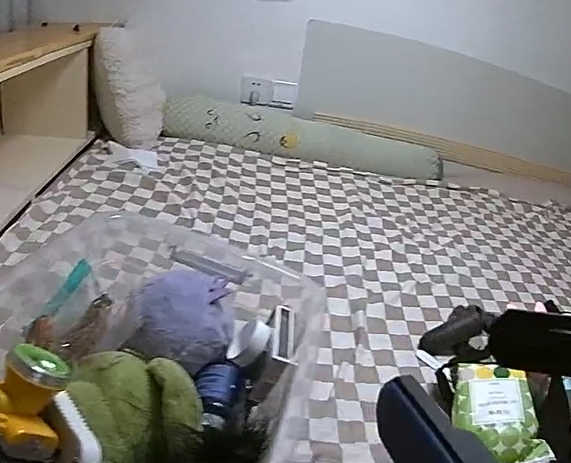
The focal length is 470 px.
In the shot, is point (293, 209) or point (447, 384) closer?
point (447, 384)

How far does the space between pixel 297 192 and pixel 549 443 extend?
0.858 metres

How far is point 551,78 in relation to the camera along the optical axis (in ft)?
4.800

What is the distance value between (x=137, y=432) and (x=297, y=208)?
2.731 ft

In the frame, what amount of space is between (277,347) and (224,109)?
3.554 feet

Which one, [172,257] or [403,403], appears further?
[172,257]

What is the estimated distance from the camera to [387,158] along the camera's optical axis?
1.429 m

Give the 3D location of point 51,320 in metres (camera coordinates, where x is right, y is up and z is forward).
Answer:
(-0.193, -0.076, 0.355)

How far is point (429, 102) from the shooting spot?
1.501 metres

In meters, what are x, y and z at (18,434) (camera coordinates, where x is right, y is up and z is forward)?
(-0.172, -0.138, 0.256)

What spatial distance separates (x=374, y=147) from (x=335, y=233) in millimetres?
502

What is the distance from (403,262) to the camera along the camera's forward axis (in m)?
0.978

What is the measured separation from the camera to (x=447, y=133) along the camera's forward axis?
155.6 centimetres

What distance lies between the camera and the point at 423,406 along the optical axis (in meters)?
0.100

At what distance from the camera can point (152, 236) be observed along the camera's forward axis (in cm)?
51.6

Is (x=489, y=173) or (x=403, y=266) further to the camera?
(x=489, y=173)

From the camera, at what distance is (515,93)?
149.0cm

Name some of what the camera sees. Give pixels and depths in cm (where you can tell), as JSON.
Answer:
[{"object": "long pale-green bolster", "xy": [304, 139], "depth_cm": 140.5}, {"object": "green patterned pouch", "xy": [496, 411], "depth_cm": 53.0}, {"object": "clear plastic storage bin", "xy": [281, 458]}, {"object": "brown-and-white checkered bedspread", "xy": [373, 258], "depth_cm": 97.2}]
